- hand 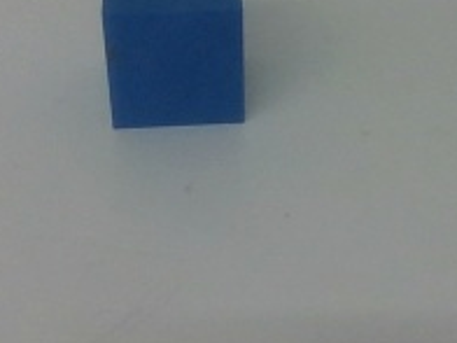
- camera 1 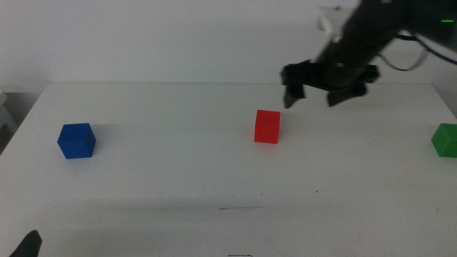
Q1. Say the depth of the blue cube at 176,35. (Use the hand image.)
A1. 0.378 m

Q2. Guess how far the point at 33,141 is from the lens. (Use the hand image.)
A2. 0.403 m

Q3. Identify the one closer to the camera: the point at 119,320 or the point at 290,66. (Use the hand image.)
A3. the point at 119,320

